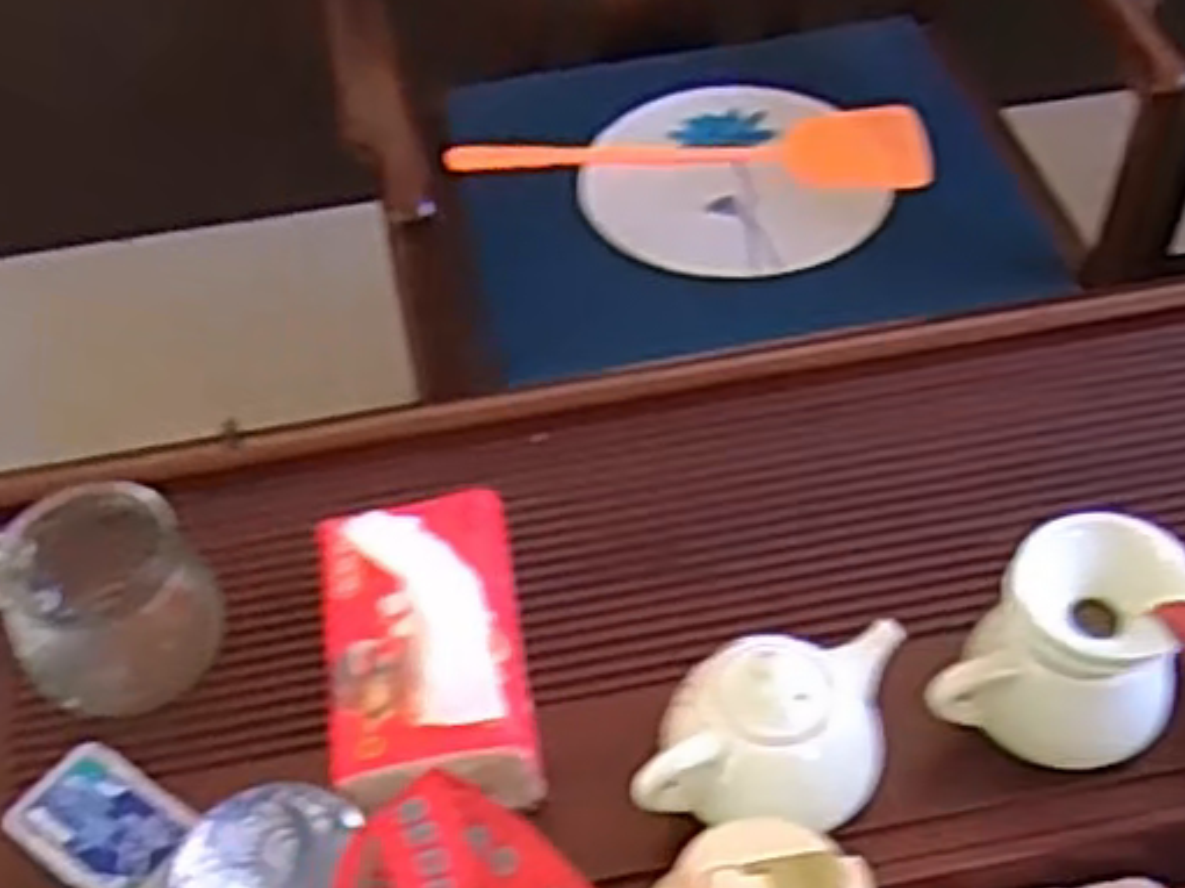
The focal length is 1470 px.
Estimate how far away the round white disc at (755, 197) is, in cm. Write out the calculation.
Edge pixels: (575, 193), (896, 193)
True size ≈ 30.3 cm
Size in the image = 896 - 575 = 321 px
Distance = focal length × true size / size in the image = 1470 × 30.3 / 321 = 138.8 cm
